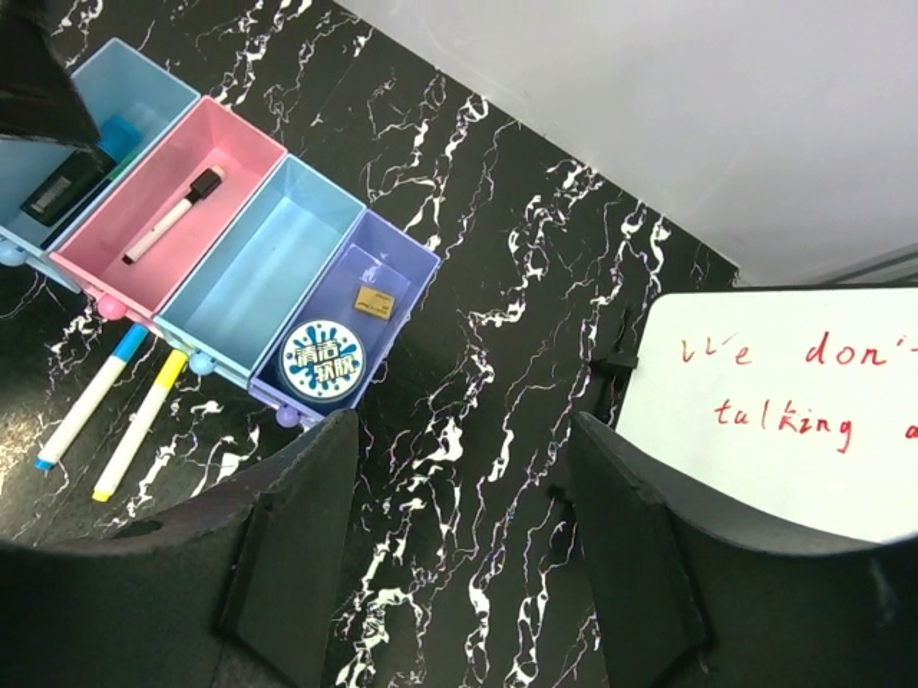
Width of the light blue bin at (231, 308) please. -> 8.5 cm
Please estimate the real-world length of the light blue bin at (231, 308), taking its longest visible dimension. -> 18.0 cm
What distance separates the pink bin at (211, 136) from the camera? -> 47.3 cm
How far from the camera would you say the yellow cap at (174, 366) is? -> 44.4 cm
